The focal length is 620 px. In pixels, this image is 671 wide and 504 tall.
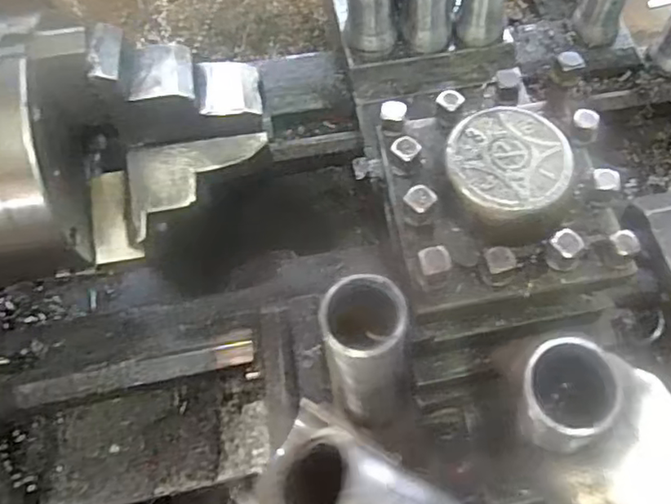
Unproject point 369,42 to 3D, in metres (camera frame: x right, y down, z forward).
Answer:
(0.038, -0.222, 0.621)

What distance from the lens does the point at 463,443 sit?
51.3cm

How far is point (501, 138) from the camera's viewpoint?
388 millimetres

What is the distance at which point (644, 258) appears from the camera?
48.8 cm

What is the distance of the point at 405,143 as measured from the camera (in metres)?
0.401

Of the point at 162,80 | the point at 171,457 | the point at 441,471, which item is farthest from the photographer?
the point at 171,457

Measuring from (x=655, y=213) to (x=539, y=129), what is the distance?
0.165 meters

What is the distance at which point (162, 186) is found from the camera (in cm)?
49.0

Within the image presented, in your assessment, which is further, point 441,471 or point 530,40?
point 530,40

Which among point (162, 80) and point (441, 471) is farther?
point (441, 471)

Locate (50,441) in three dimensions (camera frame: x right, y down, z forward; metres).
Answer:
(-0.259, 0.169, 0.649)

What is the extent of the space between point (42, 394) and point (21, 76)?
0.295 metres

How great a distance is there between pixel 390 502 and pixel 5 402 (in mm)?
403

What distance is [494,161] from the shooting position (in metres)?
0.382

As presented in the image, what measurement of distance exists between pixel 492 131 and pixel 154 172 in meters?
0.261

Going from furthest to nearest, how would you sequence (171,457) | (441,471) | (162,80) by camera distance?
(171,457)
(441,471)
(162,80)

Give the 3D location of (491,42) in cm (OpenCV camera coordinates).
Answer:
(17.0, -22.7, 62.1)

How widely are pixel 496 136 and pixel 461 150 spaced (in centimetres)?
2.7

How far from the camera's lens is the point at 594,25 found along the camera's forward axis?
2.192 ft

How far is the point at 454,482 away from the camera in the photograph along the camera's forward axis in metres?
0.512

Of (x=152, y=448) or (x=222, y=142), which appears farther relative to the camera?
(x=152, y=448)

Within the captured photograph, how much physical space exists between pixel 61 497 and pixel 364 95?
0.473m

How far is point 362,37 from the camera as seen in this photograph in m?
0.617
